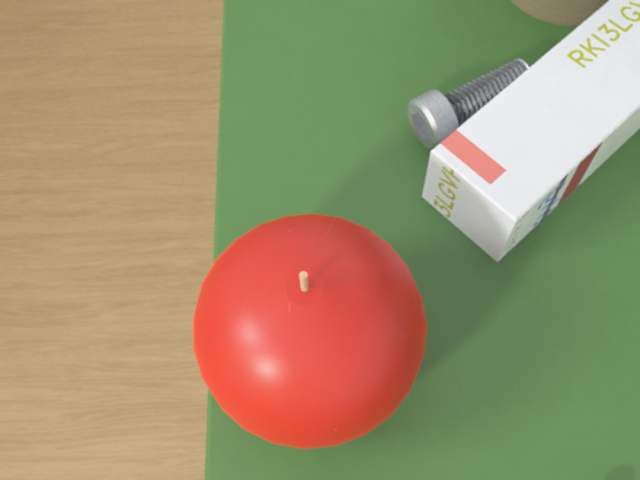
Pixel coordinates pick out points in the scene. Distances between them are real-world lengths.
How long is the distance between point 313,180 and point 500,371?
11.6 centimetres

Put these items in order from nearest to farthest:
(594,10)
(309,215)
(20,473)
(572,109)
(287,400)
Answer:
(287,400) → (309,215) → (572,109) → (594,10) → (20,473)

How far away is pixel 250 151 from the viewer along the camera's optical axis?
0.341m

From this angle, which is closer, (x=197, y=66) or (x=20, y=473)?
(x=20, y=473)

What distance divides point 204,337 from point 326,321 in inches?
1.69

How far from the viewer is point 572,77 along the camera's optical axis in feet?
1.008

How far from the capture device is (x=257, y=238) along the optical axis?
0.803ft

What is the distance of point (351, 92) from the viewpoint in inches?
13.95

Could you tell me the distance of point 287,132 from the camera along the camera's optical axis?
34.5cm

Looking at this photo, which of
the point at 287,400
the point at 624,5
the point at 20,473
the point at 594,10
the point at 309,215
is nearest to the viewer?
the point at 287,400

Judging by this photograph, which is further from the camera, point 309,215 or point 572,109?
point 572,109

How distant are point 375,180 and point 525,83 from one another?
7.6 cm

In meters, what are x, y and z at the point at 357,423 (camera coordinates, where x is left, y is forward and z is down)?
(-0.012, 0.237, 0.059)

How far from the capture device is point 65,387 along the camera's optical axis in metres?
0.983

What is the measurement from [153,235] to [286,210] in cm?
78.7

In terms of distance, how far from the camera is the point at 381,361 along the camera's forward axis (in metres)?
0.230

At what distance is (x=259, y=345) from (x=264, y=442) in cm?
7.3

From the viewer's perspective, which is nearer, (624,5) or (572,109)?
(572,109)

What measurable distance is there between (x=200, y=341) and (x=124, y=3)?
1170mm

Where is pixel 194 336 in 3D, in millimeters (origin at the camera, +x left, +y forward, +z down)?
(43, 251, 33)

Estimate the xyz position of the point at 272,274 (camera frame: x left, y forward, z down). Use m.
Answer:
(0.015, 0.232, 0.011)

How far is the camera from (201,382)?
0.981m

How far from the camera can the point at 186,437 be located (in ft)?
3.115
